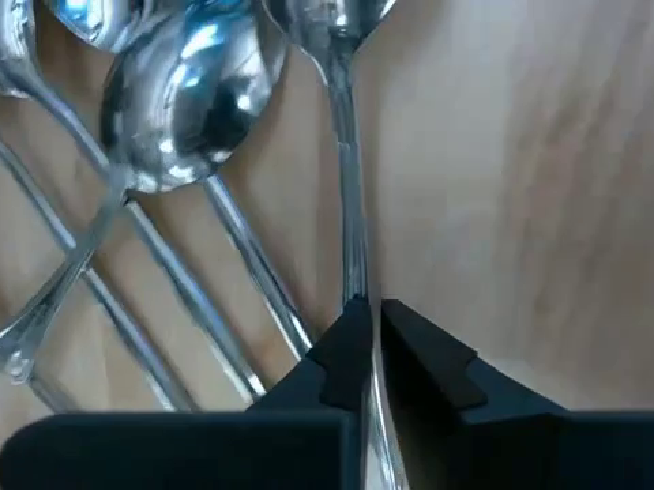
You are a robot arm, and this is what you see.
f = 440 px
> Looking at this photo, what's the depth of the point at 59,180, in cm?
15.5 centimeters
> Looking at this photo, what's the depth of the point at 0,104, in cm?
15.9 centimeters
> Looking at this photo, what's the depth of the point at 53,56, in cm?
14.3 centimeters
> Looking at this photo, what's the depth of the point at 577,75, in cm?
8.1 centimeters
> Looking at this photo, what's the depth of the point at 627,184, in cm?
8.1 centimeters
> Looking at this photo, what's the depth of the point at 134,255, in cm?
14.6 centimeters
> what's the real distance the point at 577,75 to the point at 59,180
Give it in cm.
15.8 centimeters
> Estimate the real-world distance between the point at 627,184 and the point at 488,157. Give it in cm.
2.6 centimeters
